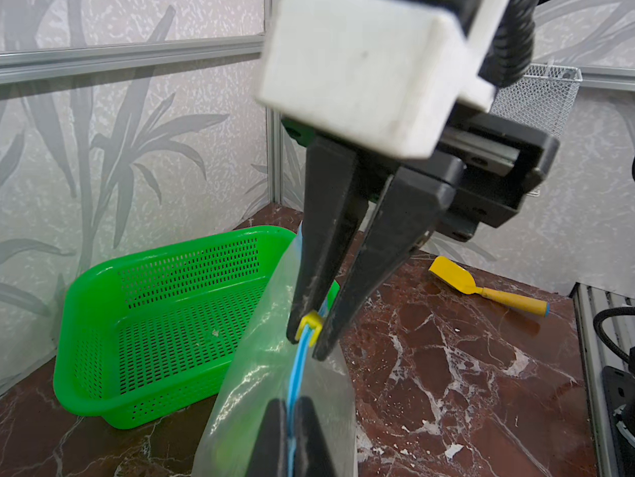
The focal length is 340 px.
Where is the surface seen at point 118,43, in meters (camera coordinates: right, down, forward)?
(-0.308, -0.281, 0.492)

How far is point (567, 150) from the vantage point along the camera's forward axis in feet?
2.11

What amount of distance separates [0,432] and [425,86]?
2.007 feet

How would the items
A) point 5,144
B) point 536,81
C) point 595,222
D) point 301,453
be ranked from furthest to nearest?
point 595,222
point 536,81
point 5,144
point 301,453

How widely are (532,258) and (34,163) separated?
911mm

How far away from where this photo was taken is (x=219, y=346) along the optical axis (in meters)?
0.54

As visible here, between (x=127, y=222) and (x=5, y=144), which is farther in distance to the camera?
(x=127, y=222)

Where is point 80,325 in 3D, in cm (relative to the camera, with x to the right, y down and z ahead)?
(-33.1, 11.2, 45.9)

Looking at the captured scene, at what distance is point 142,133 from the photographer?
0.58 meters

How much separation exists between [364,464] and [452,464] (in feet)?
0.35

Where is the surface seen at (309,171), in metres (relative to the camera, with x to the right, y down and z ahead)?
(-0.004, -0.025, 0.132)

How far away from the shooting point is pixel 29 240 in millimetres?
470

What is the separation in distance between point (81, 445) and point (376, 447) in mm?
367

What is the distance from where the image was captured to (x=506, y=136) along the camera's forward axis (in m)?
0.12

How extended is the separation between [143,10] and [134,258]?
1.255ft

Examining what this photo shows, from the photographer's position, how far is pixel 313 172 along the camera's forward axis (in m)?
0.13

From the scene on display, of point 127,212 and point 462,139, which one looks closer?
point 462,139

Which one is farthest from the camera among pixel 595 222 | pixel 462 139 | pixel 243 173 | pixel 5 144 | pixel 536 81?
pixel 243 173

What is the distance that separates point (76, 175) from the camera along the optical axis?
505 millimetres

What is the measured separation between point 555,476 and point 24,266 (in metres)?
0.74

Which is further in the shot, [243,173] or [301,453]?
[243,173]

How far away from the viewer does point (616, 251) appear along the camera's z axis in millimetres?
682

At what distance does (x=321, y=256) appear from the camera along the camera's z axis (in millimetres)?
136
